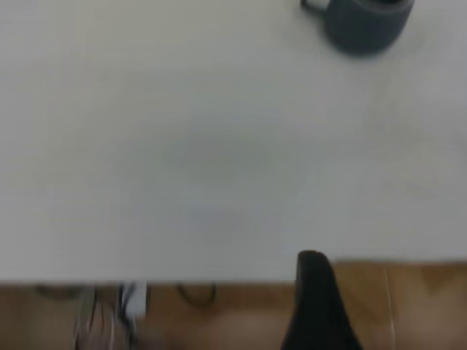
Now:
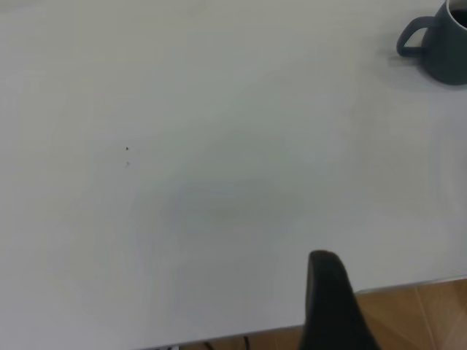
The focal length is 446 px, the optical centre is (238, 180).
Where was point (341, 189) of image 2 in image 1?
[341, 160]
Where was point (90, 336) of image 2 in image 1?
[68, 269]
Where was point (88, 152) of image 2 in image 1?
[86, 80]
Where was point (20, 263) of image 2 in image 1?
[2, 185]
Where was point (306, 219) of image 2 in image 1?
[301, 185]
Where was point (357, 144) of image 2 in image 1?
[365, 117]
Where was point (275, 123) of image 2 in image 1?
[285, 82]
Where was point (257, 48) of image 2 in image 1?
out of view
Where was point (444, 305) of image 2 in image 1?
[409, 284]
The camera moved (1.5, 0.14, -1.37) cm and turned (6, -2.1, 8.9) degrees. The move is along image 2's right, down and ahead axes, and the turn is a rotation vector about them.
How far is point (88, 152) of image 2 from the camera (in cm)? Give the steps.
In image 1: (86, 80)
Lens distortion: small
Corrected for the turn = (86, 80) rotated by (-6, 2.1, -8.9) degrees = (96, 151)
Disparity in x = 96 − 88 = 8 px, too small to triangulate
Estimated depth ≈ 54.4 cm
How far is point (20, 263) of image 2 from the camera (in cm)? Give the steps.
In image 1: (2, 185)
Lens distortion: small
Corrected for the turn = (2, 185) rotated by (-6, 2.1, -8.9) degrees = (27, 266)
Disparity in x = 27 − 20 = 7 px, too small to triangulate
Estimated depth ≈ 48.7 cm
